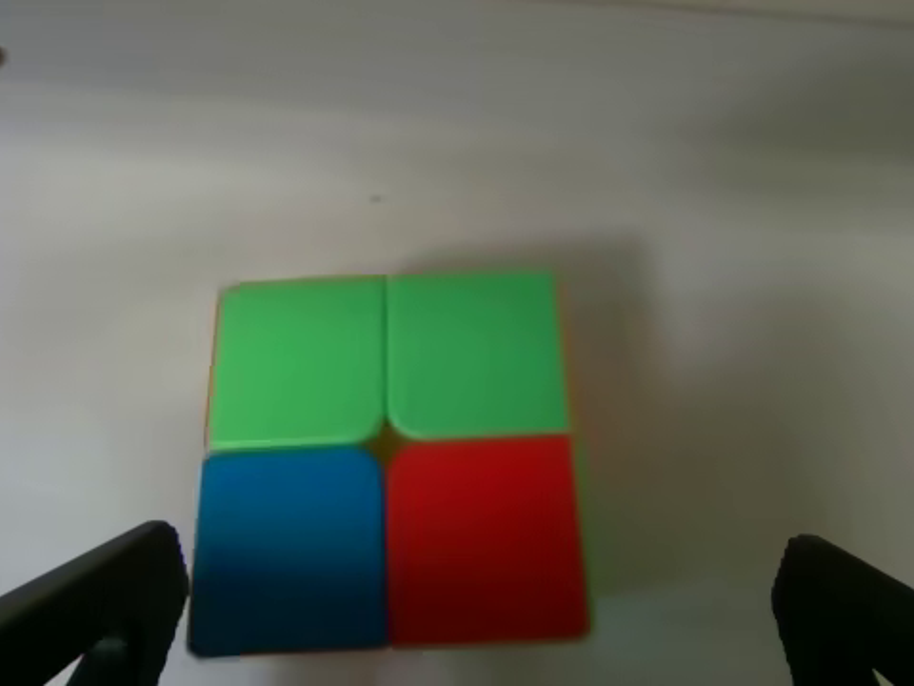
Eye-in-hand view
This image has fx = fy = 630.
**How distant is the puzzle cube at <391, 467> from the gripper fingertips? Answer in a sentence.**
The Euclidean distance from the gripper fingertips to the puzzle cube at <391, 467> is 21 mm.

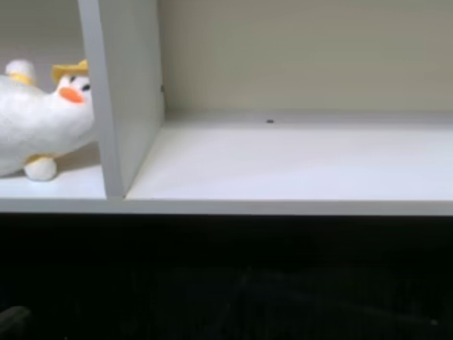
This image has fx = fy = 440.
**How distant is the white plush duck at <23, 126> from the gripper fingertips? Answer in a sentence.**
The Euclidean distance from the gripper fingertips to the white plush duck at <23, 126> is 290 mm.

